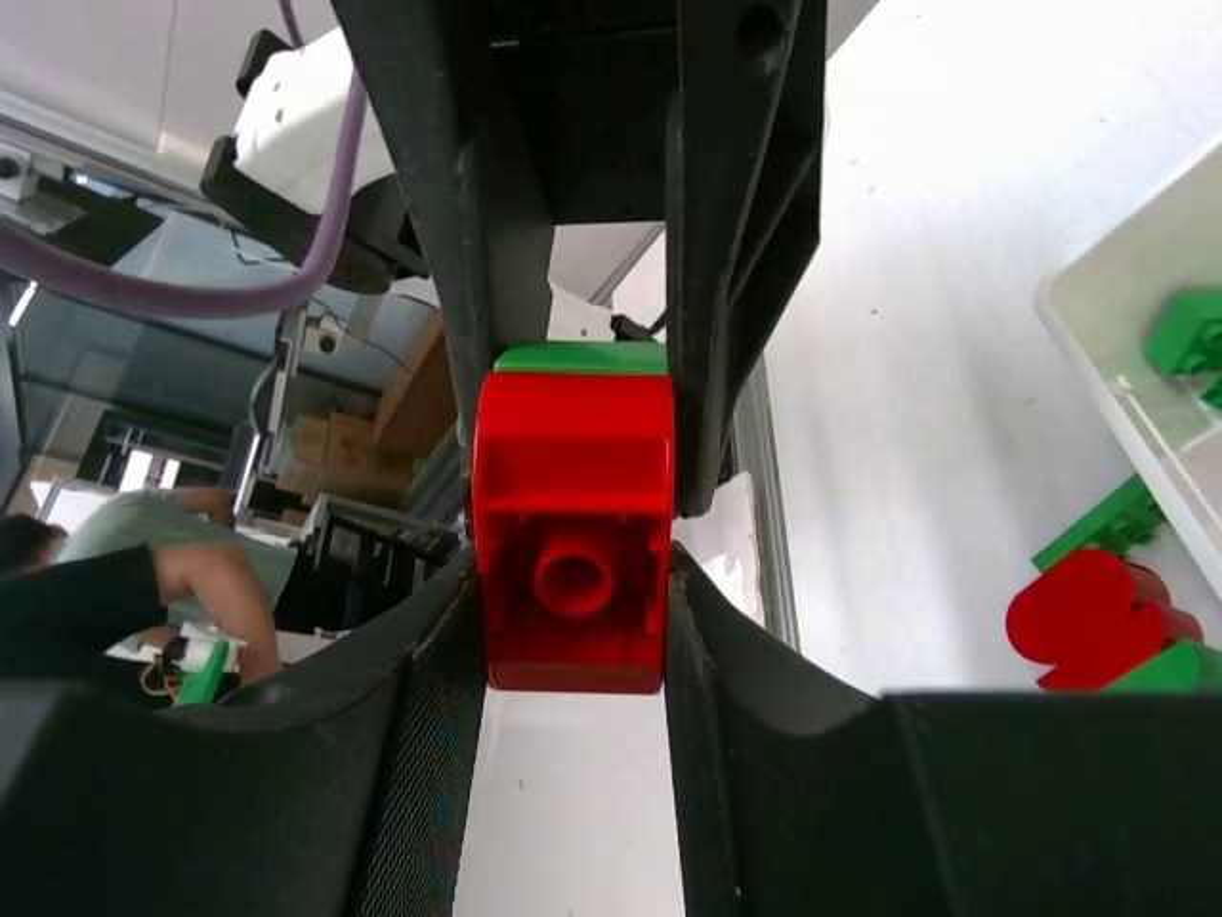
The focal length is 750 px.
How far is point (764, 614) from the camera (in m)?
0.567
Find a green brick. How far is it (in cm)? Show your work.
Location: (1186, 335)
Edge pixels: (1182, 293), (1182, 373)
Size in the image = 373 − 293 = 80 px
Physical size ≈ 3.5 cm
Depth = focal length × physical size / size in the image = 750 × 3.5 / 80 = 32.8 cm
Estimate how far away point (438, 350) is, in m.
4.162
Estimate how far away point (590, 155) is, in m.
0.172
